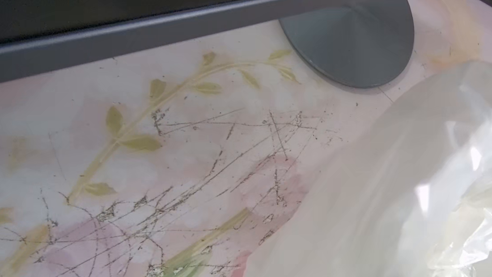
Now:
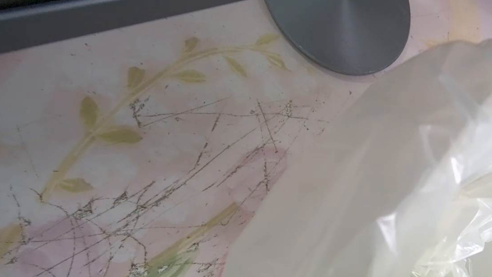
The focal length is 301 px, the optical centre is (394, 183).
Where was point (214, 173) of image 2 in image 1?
[228, 180]
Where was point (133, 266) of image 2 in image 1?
[150, 266]
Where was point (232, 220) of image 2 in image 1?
[244, 225]
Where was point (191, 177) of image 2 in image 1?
[206, 183]
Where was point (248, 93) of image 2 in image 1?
[261, 104]
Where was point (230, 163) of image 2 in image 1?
[243, 170]
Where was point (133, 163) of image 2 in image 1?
[153, 169]
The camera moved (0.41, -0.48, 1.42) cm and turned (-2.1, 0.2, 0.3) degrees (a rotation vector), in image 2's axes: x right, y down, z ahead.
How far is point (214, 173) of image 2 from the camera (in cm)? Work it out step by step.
In image 1: (228, 180)
Lens distortion: small
With the camera's turn undone = (228, 180) rotated by (2.1, -0.2, -0.3) degrees = (226, 170)
Shift in x = 226 − 214 = 12 px
Pixels from centre = 226 − 394 = -168 px
Depth = (focal length × move right − pixels from centre × move ahead) ÷ shift = (301 × 0.41 − (-168) × 1.42) ÷ 12 = (123.41 − (-238.56)) ÷ 12 = 361.97 ÷ 12 = 30.2 cm
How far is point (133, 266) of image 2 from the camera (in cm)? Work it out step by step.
In image 1: (150, 266)
Lens distortion: small, but non-square pixels can throw off triangulation
Depth by eye ≈ 26.2 cm
